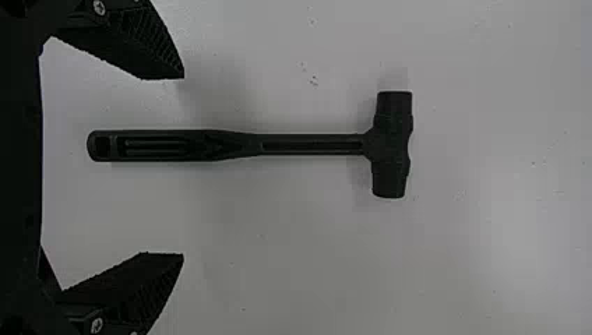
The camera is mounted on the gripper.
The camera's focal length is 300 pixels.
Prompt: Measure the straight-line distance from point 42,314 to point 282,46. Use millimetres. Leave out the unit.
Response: 178

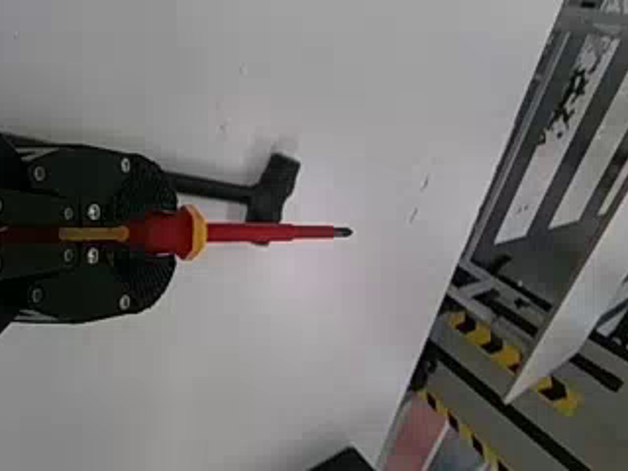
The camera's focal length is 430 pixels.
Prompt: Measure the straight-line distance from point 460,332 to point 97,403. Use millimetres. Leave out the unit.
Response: 2586

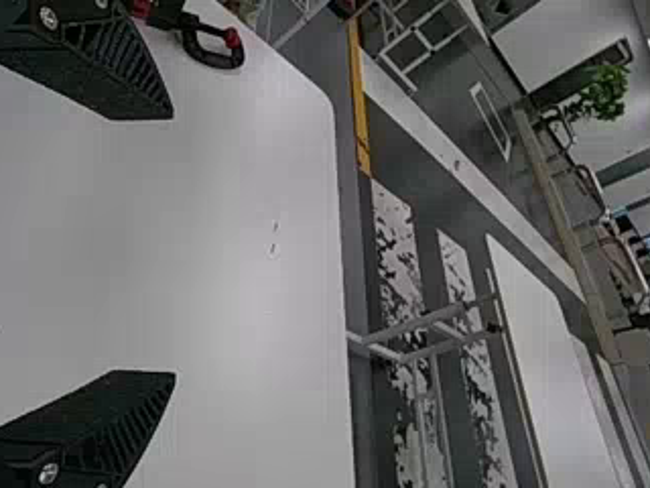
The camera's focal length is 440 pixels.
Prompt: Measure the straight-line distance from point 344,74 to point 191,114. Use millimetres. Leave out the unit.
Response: 2576

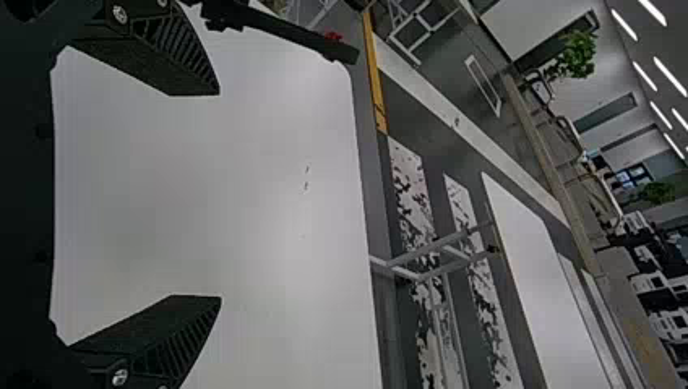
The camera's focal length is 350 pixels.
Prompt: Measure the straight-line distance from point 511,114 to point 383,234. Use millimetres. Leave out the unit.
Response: 5783

